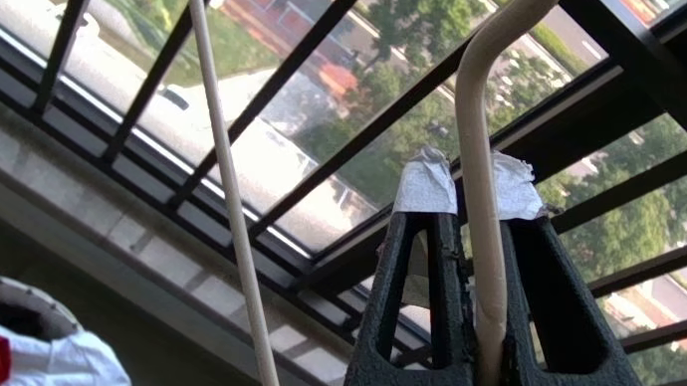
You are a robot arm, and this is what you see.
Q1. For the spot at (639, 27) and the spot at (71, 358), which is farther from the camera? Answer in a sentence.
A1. Ranking the spot at (639, 27) and the spot at (71, 358) by depth, the farther comes out as the spot at (71, 358).

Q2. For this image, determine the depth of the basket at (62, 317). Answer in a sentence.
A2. The basket at (62, 317) is at a depth of 0.851 m.

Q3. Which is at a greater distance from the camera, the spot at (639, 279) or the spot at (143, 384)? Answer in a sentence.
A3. In this photo, of the spot at (639, 279) and the spot at (143, 384), the more distant one is the spot at (143, 384).

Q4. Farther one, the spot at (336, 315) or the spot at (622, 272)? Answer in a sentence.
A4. Seen from the camera, of the spot at (336, 315) and the spot at (622, 272) the further one is the spot at (336, 315).

